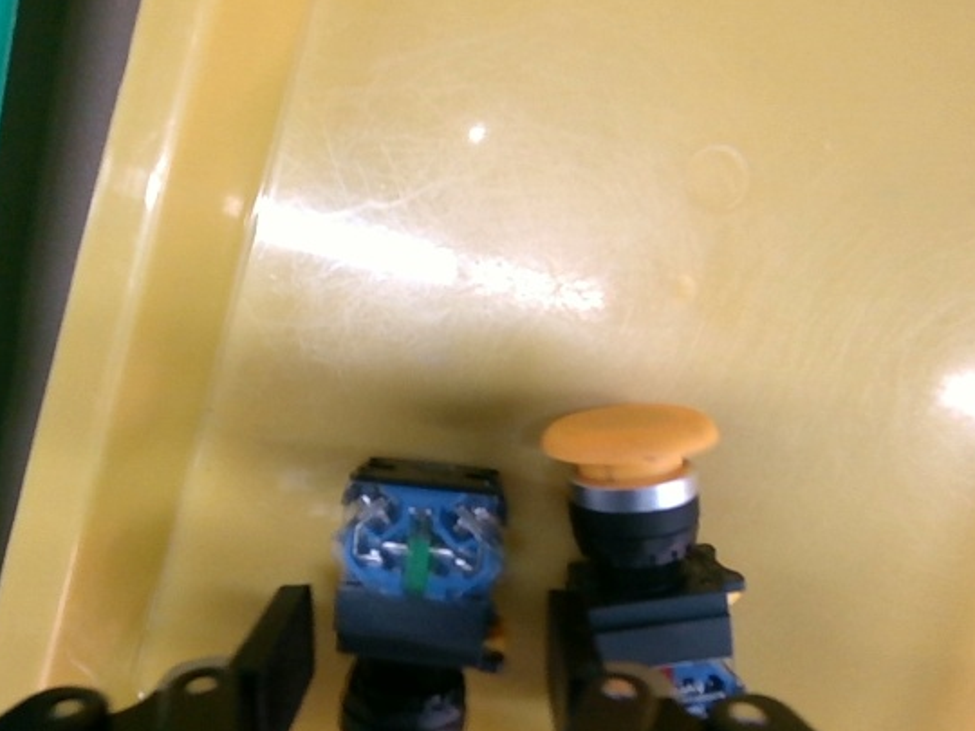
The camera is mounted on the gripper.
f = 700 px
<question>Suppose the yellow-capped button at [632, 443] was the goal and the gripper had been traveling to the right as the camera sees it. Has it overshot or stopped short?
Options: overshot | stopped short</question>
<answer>stopped short</answer>
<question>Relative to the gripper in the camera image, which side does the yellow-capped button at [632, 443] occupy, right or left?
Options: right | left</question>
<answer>right</answer>
